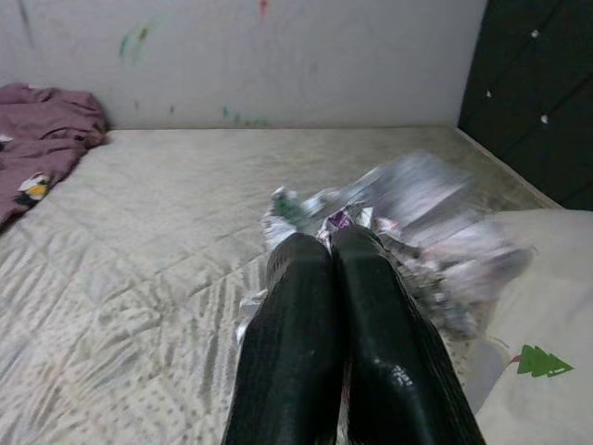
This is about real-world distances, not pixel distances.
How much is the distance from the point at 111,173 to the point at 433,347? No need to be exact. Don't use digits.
One thousand eighty-eight millimetres.
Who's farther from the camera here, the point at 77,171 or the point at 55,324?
The point at 77,171.
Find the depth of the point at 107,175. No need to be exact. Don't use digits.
Nine hundred ninety-seven millimetres.
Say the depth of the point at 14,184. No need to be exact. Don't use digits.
Nine hundred four millimetres.
